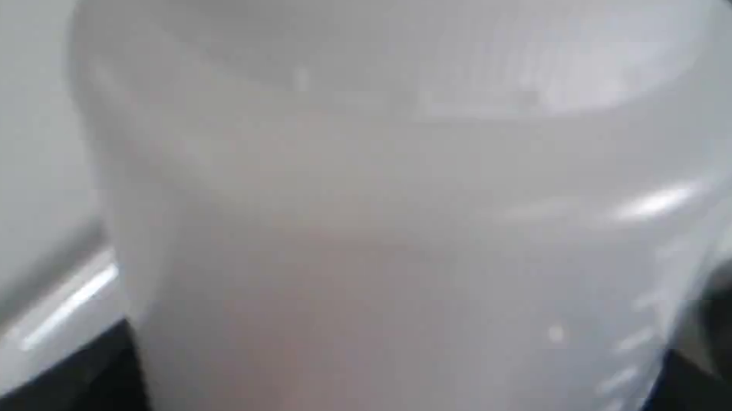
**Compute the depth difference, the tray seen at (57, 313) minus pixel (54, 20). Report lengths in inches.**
-3.9 in

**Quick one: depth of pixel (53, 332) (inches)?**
13.3 in

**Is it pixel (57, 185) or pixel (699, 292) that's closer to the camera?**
pixel (699, 292)

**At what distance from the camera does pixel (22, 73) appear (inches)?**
16.3 in

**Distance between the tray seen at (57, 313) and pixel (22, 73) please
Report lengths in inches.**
6.3 in

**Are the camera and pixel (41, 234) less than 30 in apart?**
yes

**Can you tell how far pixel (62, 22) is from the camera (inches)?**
17.4 in

